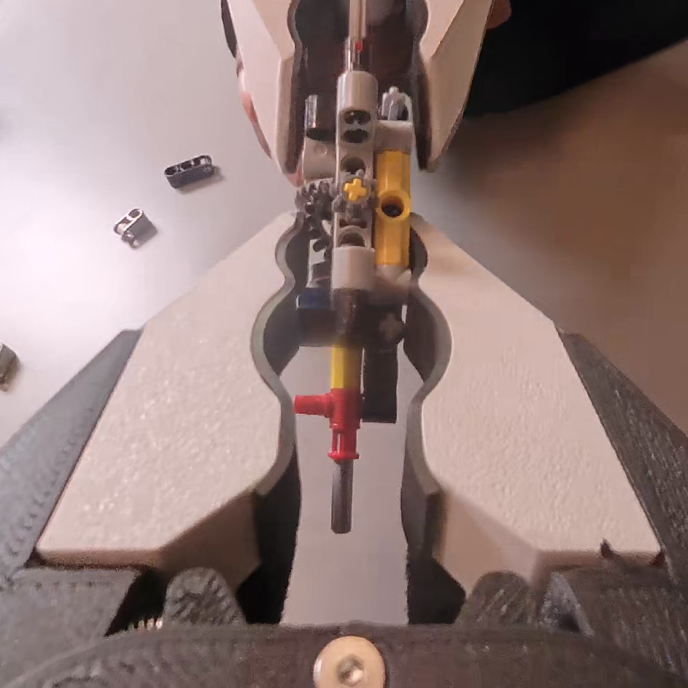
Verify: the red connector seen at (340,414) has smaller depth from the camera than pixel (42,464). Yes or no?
no
